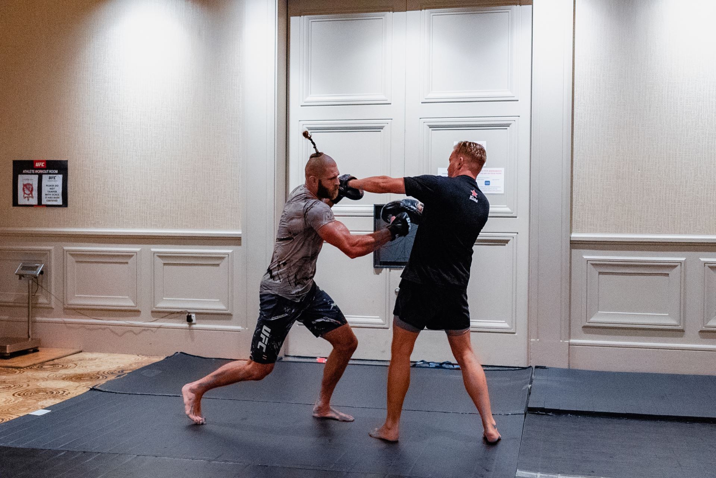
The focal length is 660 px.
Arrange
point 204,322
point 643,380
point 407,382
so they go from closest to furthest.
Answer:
point 407,382 → point 643,380 → point 204,322

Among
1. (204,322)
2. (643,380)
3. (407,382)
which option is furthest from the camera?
(204,322)

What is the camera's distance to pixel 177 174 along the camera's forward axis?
5.71m

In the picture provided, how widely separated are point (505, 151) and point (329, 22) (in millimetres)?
1844

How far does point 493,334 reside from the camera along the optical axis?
5.36 meters

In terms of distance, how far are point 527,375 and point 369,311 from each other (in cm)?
139

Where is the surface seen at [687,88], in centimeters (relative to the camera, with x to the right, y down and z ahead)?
(248, -114, 498)

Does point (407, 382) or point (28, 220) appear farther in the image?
point (28, 220)

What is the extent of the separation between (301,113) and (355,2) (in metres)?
1.04

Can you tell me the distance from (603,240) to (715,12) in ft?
6.15

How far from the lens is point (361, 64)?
555 centimetres

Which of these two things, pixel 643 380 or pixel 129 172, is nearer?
pixel 643 380

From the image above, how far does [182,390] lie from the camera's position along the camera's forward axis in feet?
13.4

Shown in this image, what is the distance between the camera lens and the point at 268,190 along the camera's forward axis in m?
5.52

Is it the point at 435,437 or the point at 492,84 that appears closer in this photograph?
the point at 435,437

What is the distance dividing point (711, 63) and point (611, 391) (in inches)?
101

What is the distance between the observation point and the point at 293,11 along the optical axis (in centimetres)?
569

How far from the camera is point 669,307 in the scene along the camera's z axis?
5.05 metres

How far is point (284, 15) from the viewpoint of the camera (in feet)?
18.6

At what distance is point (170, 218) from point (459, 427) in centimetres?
324

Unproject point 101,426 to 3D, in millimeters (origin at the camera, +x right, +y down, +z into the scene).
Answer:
(-1431, 1046, 3676)

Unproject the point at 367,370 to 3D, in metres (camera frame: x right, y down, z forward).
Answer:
(0.07, 1.03, 5.18)

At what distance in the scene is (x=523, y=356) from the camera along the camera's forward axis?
17.4 ft
